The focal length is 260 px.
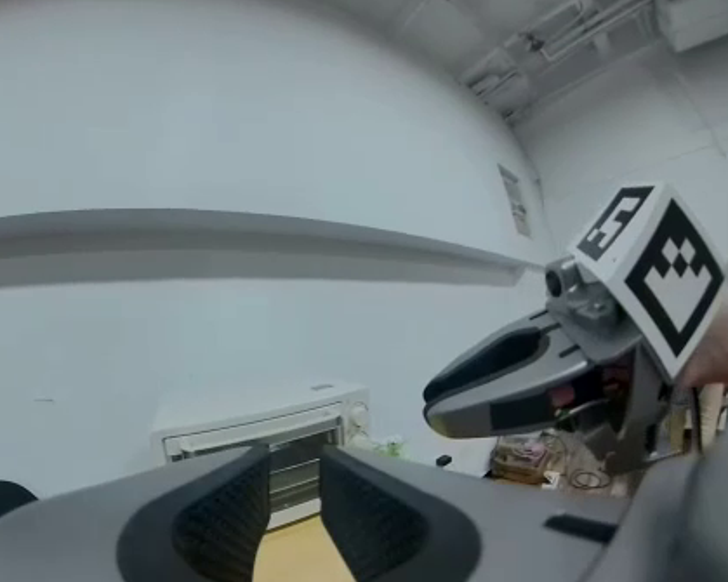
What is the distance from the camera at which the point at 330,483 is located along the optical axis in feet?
0.288

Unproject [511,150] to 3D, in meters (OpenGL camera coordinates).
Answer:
(1.487, 1.365, -2.406)

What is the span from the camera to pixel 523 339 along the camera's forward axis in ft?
0.603

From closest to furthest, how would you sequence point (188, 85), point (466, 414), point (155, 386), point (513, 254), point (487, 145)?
point (466, 414), point (155, 386), point (188, 85), point (513, 254), point (487, 145)

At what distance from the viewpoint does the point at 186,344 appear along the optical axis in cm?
65.3

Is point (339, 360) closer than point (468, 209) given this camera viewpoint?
Yes

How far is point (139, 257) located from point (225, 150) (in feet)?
1.407

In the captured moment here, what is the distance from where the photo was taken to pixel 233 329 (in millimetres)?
754

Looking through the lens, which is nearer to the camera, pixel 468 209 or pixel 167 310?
pixel 167 310

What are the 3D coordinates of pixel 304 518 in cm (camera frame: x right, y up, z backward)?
(-9.7, -47.6, -42.3)

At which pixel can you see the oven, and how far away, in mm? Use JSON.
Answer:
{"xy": [261, 436], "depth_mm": 381}

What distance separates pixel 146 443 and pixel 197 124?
1009mm

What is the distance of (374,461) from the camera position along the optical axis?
0.284ft

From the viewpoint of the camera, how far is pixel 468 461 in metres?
1.419

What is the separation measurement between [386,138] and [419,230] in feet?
1.508

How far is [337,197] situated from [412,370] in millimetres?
823

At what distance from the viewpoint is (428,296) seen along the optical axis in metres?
1.356

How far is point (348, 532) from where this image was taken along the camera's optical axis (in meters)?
0.074
